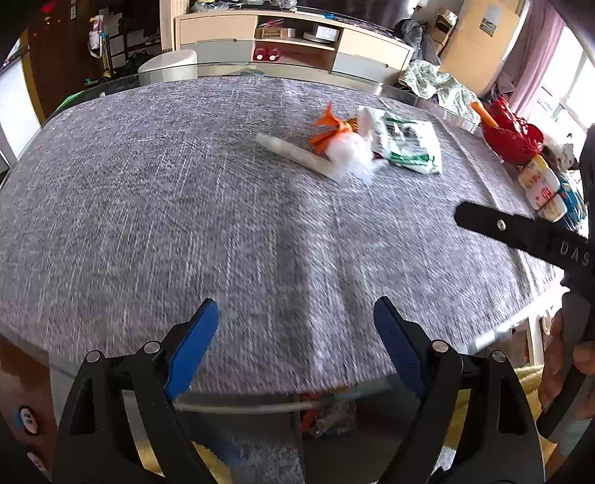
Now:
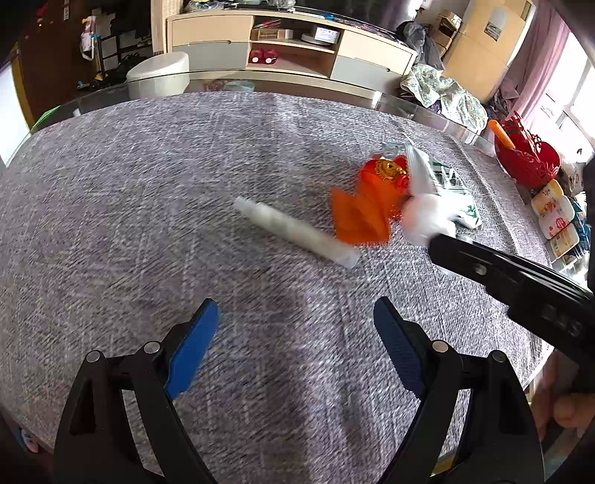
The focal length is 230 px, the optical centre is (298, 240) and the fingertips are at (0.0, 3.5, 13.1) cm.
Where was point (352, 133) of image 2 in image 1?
[344, 106]
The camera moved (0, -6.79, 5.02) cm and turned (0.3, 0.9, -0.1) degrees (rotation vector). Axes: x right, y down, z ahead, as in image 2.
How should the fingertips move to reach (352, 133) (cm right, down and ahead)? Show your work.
In image 1: (344, 106)
Lens distortion: too large to triangulate
Estimated depth: about 23.6 cm
Right of the camera: about 6.1 cm
Down from the camera: about -12.1 cm
From the fingertips = (right, down, depth) - fingertips = (6.1, -12.1, 23.6) - (0.0, 3.5, 13.1) = (6.1, -15.6, 10.5) cm
Is that point where the fingertips would close? no
